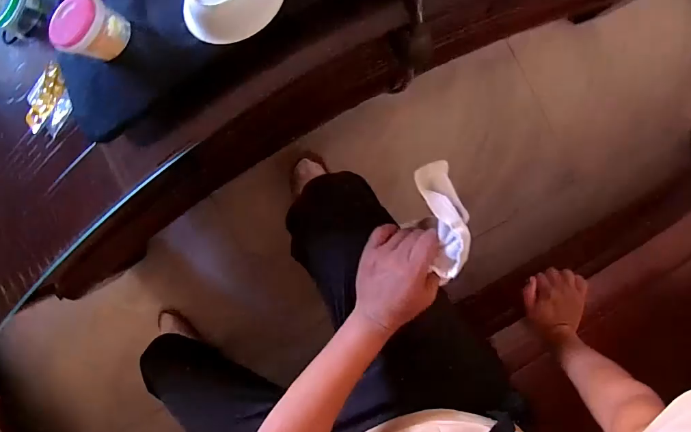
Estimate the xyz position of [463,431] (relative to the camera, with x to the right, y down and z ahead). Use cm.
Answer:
(12.1, 22.6, 38.9)

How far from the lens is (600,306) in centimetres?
58.6

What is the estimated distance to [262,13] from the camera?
14.42 inches

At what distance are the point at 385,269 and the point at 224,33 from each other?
0.966 feet

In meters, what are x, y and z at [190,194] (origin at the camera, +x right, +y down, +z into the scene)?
(-0.263, -0.042, 0.682)

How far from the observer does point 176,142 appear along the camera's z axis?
0.44m

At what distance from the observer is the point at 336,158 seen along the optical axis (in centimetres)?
103.5

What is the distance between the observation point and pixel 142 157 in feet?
1.41

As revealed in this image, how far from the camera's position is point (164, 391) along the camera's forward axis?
57.3 cm

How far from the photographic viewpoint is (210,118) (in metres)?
0.44

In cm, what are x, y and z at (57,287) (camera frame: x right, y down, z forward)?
(-53.5, 10.2, 63.5)

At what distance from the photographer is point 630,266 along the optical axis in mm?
582

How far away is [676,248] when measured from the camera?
1.887ft
